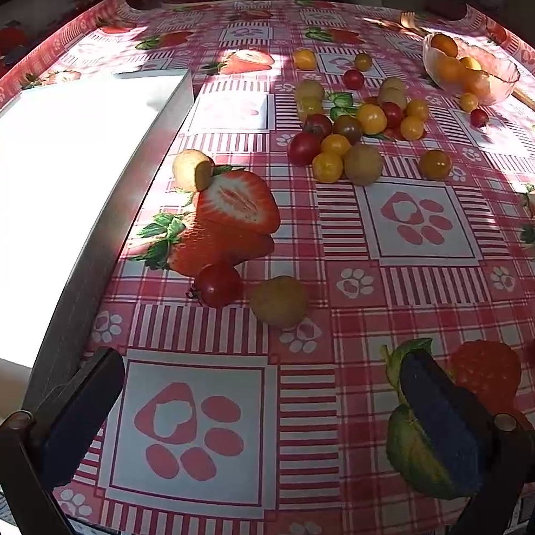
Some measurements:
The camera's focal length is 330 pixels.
Operator: In the camera image, which way does the gripper travel when it goes straight from the glossy yellow tomato seen at (372,119) over to the red tomato seen at (217,285): left or right?
Robot: left
Operator: If the arm slides the glossy yellow tomato seen at (372,119) to the left in the image, does that move it away from or toward the red tomato seen at (217,285)?
Robot: toward
Operator: If the red tomato seen at (217,285) were perfectly sharp in this shot, would any blur on the glossy yellow tomato seen at (372,119) come from it being behind the focus or in front of the focus?
Robot: behind the focus
